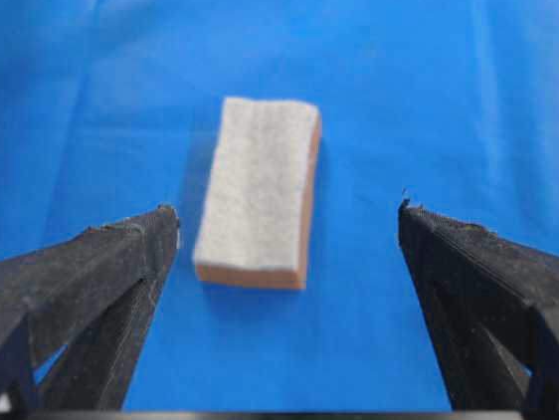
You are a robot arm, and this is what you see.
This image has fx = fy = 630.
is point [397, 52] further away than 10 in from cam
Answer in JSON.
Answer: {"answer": true}
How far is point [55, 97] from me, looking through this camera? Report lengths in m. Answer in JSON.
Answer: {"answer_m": 0.414}
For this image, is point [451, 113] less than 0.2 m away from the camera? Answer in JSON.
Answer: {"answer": false}
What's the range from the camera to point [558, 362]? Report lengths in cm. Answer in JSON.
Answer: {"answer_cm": 8.8}
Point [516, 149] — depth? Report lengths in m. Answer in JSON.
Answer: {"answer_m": 0.373}
